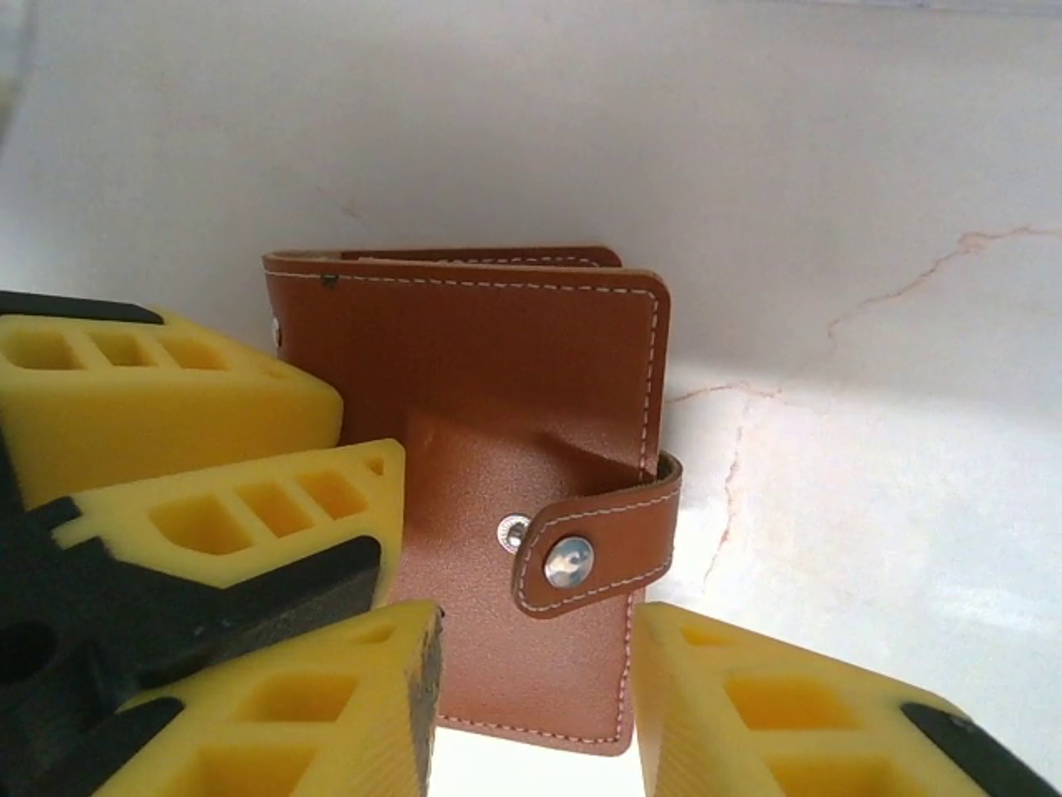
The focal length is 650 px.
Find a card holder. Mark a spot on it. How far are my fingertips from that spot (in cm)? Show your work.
Where the fingertips would meet: at (537, 631), depth ~ 9.4 cm
Card holder: at (510, 364), depth ~ 12.0 cm
Ahead = object depth - fingertip depth = 12.0 - 9.4 = 2.6 cm
Right of the fingertips ~ -0.5 cm
Down from the fingertips ~ -4.0 cm
Straight-line distance = sqrt(ahead**2 + right**2 + down**2) = sqrt(2.6**2 + (-0.5)**2 + (-4.0)**2) = 4.8 cm
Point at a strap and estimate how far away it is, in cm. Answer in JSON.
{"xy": [624, 523], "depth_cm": 11.8}
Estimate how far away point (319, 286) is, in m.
0.124
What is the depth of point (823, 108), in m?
0.118
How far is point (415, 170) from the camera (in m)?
0.130
